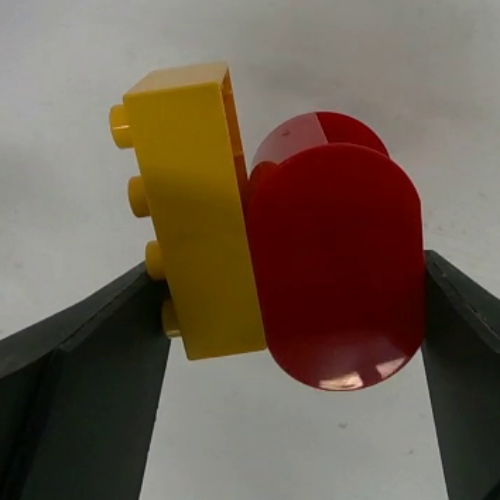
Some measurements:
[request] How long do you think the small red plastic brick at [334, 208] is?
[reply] ~7.0 centimeters
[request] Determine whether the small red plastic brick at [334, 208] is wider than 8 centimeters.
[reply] nope
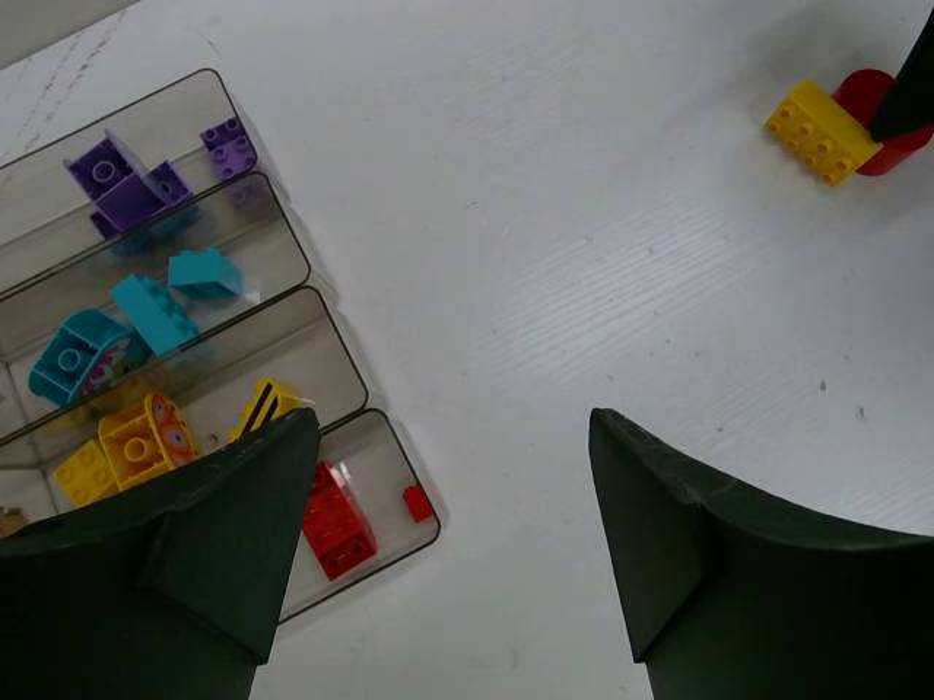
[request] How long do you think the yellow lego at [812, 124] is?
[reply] ~6.2 centimeters
